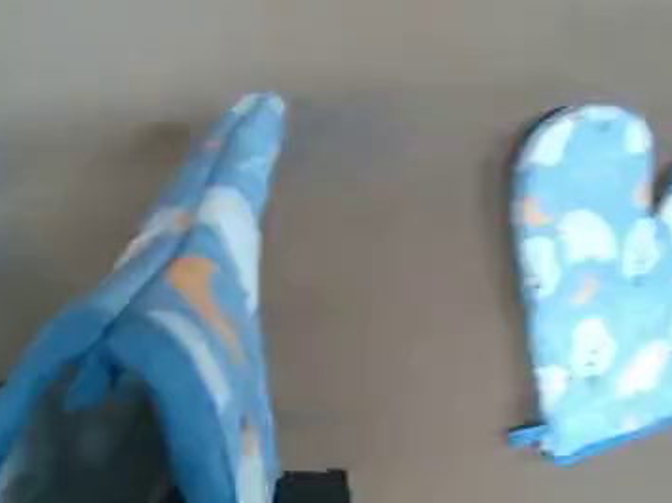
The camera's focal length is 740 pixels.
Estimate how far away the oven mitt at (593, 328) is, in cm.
54.1
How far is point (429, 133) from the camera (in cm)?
46.5
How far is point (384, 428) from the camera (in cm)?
51.6
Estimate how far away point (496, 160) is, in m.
0.48
